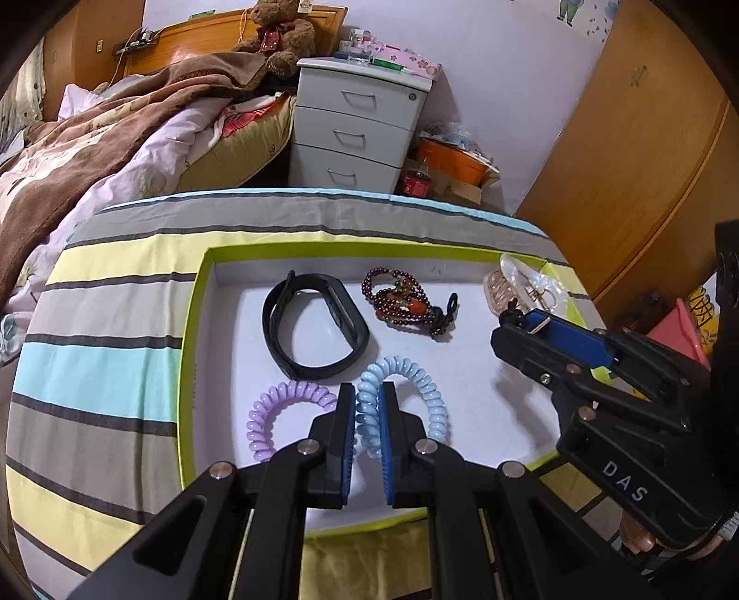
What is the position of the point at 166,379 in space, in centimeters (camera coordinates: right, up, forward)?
(-11.0, -3.4, 12.7)

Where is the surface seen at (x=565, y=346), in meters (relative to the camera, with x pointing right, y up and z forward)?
(0.110, -0.016, 0.128)

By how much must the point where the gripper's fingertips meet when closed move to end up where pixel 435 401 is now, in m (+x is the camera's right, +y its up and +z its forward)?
(0.037, -0.009, 0.011)

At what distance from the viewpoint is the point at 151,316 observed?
0.14m

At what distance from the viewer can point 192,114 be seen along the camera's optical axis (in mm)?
434

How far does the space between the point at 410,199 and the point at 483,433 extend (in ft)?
0.77

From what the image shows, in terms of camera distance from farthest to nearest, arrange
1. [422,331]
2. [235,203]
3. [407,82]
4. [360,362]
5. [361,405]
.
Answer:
[407,82]
[235,203]
[422,331]
[360,362]
[361,405]

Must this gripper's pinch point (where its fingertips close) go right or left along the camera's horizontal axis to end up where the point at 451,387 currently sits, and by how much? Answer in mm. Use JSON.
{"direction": "right", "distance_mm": 53}

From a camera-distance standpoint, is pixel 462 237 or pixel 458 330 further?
pixel 462 237

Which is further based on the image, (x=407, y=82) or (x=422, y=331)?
(x=407, y=82)

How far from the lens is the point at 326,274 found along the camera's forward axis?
6.61 inches

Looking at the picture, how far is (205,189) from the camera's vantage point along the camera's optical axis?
54.8 centimetres

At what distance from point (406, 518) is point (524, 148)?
4.696 feet

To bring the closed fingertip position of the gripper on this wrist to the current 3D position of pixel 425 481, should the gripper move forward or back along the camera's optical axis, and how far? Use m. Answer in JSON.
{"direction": "back", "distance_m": 0.063}

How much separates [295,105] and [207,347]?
88.8 cm

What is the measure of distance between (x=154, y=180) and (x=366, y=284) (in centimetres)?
46.3

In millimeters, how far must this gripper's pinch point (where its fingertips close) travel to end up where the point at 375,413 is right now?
14

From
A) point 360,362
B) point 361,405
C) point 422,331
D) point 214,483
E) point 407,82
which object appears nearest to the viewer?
point 214,483

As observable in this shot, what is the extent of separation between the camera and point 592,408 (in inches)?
2.85

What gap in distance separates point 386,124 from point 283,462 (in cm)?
89.4

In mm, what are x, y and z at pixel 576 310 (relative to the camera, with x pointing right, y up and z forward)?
(182, 6, 195)

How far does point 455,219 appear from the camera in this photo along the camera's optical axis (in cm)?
27.9

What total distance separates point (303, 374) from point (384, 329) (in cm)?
6.2

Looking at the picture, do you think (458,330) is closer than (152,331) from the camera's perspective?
No

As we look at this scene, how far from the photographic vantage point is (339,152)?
811 millimetres

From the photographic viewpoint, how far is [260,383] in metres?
0.14

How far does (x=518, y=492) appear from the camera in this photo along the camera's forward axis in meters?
0.05
